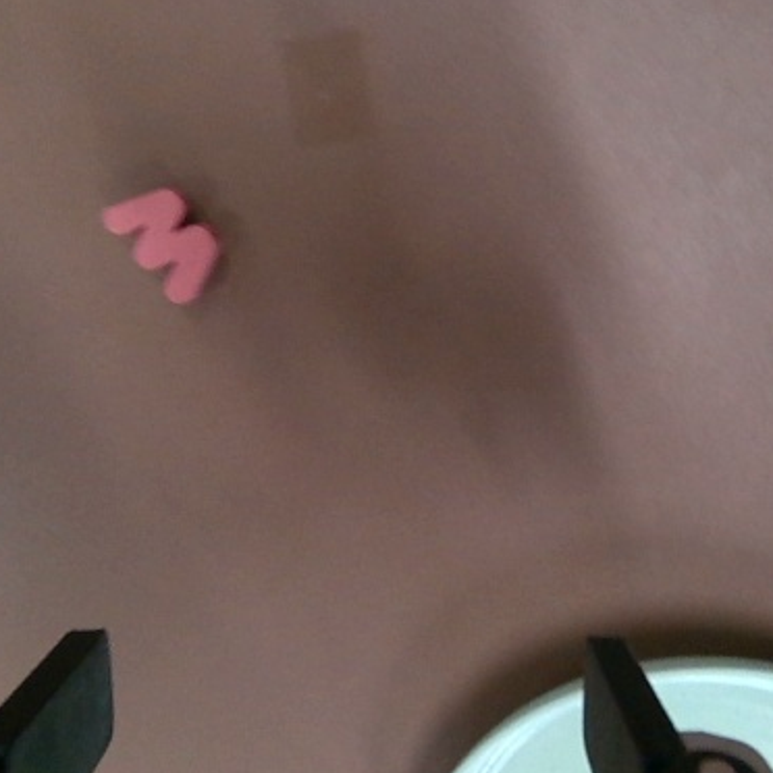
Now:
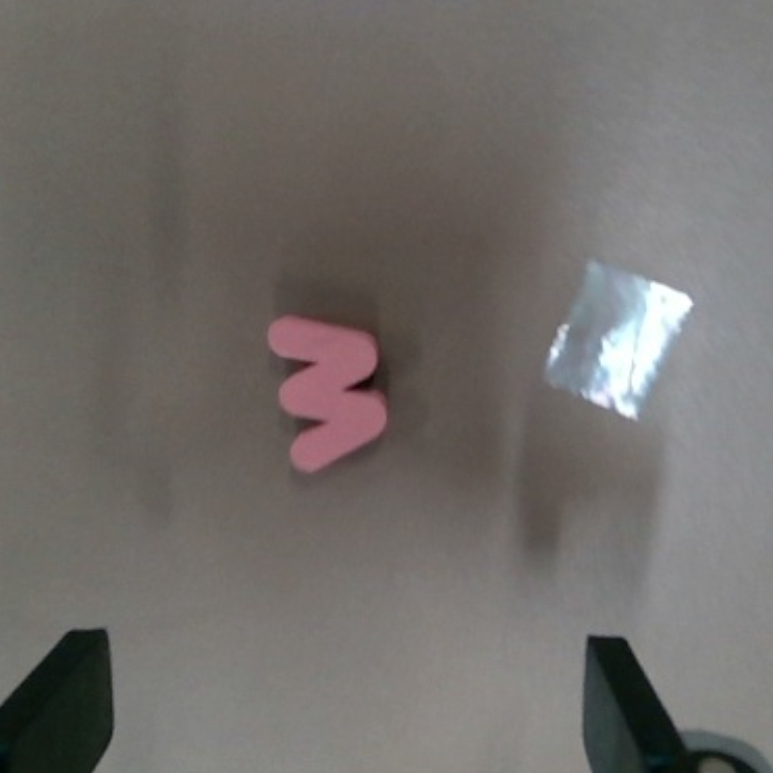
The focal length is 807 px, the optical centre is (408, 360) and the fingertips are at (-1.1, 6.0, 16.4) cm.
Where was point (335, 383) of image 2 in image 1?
[163, 231]
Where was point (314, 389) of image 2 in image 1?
[154, 243]
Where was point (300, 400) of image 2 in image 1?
[150, 255]
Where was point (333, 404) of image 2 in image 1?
[170, 246]
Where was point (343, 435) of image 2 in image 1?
[193, 264]
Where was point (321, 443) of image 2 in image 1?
[183, 279]
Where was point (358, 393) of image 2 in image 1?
[184, 230]
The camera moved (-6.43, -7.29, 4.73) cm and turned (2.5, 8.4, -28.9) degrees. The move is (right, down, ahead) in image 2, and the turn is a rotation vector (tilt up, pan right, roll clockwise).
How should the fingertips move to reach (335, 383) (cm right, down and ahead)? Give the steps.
In image 1: (163, 231)
Lens distortion: small
Without the rotation = (163, 231) rotated by (-2.5, -8.4, 28.9) degrees = (125, 124)
Shift in y = 124 - 383 = -259 px
Pixels from centre = 124 - 360 = -236 px
Depth = (focal length * move down - pixels from centre * move ahead) / shift = (807 * (-7.29) - (-236) * 4.73) / (-259) = (-5883.03 - (-1116.28)) / (-259) = -4766.75 / (-259) = 18.4 cm
Right of the camera = (x - centre x) * depth / focal length = (335 - 408) * 18.4 / 807 = -1.7 cm
Down from the camera = (y - centre y) * depth / focal length = (383 - 360) * 18.4 / 807 = 0.5 cm
Offset = (right, down, depth) - fingertips = (-1.7, 0.5, 18.4) - (-1.1, 6.0, 16.4) = (-0.6, -5.5, 2.0) cm
Would closing now pinch that exact spot? no
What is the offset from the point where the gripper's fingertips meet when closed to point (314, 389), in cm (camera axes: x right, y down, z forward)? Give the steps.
In image 1: (154, 243)
Lens distortion: small
Without the rotation = (154, 243) rotated by (-2.5, -8.4, 28.9) degrees = (110, 130)
Shift in y = 130 - 389 = -259 px
Pixels from centre = 130 - 360 = -230 px
Depth = (focal length * move down - pixels from centre * move ahead) / shift = (807 * (-7.29) - (-230) * 4.73) / (-259) = (-5883.03 - (-1087.9)) / (-259) = -4795.13 / (-259) = 18.5 cm
Right of the camera = (x - centre x) * depth / focal length = (314 - 408) * 18.5 / 807 = -2.2 cm
Down from the camera = (y - centre y) * depth / focal length = (389 - 360) * 18.5 / 807 = 0.7 cm
Offset = (right, down, depth) - fingertips = (-2.2, 0.7, 18.5) - (-1.1, 6.0, 16.4) = (-1.1, -5.3, 2.1) cm
Would closing now pinch that exact spot? no
